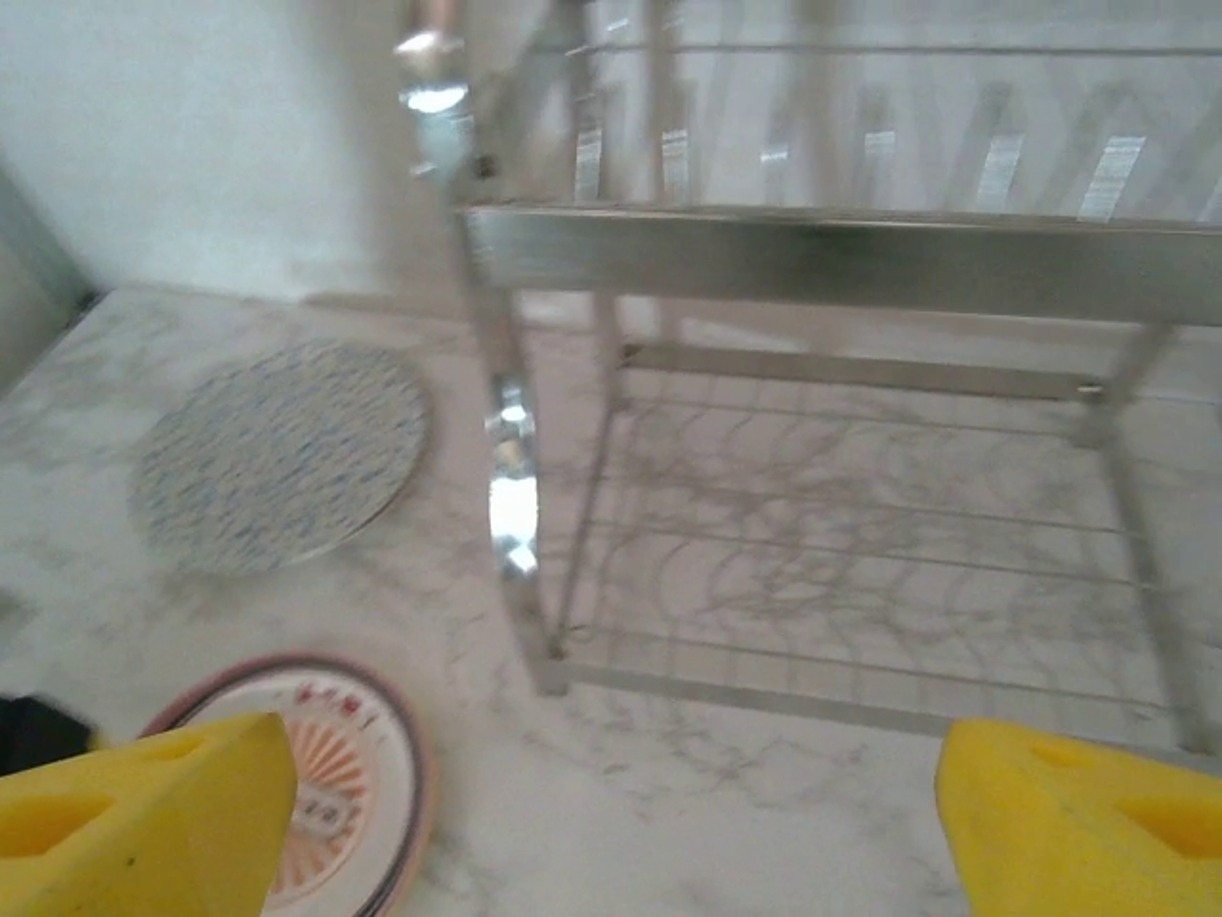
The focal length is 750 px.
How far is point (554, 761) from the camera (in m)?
0.482
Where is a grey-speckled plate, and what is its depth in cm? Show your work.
Position in the image: (291, 447)
Edge pixels: (134, 514), (427, 404)
Size in pixels = √((427 - 134)² + (514 - 404)²) = 313 px
Real size ≈ 25.3 cm
Depth = focal length × real size / size in pixels = 750 × 25.3 / 313 = 60.6 cm
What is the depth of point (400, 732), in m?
0.476
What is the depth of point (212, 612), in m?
0.570
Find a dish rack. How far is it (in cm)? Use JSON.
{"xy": [760, 564], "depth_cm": 55.6}
